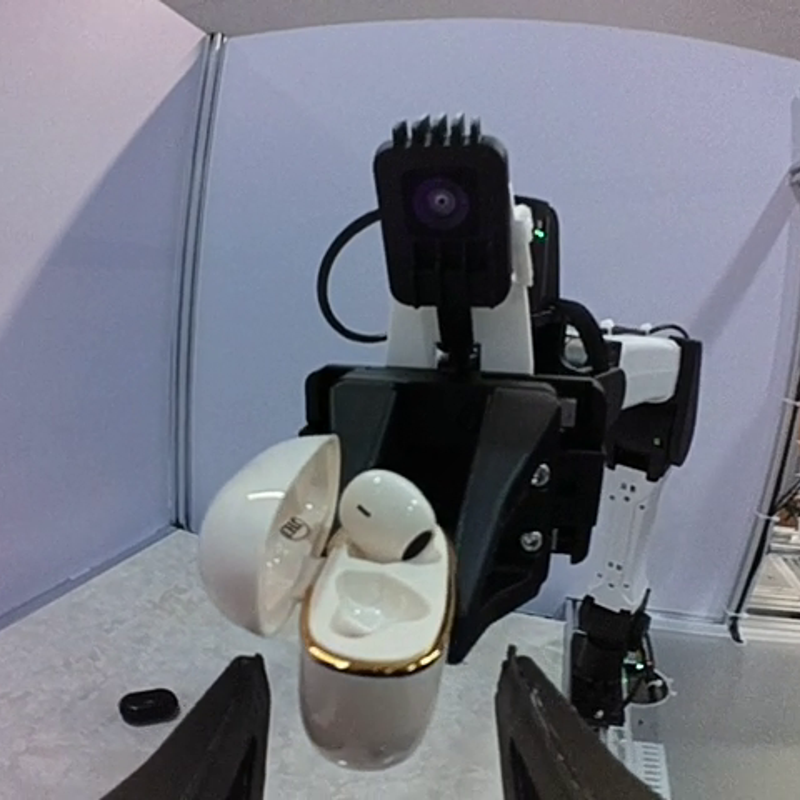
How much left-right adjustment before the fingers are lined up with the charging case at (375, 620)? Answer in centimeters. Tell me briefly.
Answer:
Best guess: 0.1 centimetres to the left.
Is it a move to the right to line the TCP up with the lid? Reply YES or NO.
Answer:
NO
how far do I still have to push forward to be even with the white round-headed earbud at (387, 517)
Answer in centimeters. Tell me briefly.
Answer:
1.6 centimetres.
